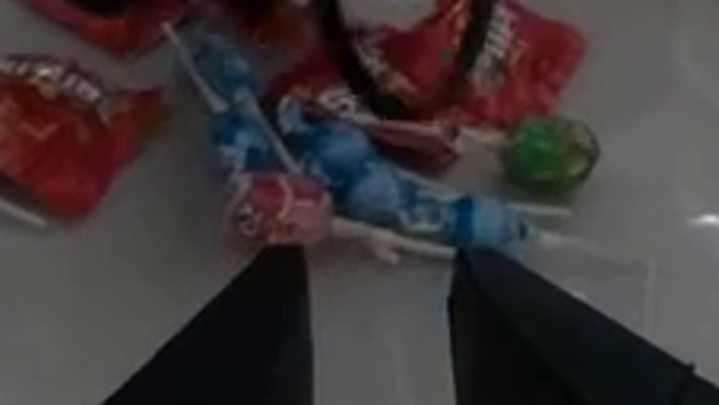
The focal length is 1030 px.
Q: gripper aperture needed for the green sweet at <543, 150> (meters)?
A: 0.031 m
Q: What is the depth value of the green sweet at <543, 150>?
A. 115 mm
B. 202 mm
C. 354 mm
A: C
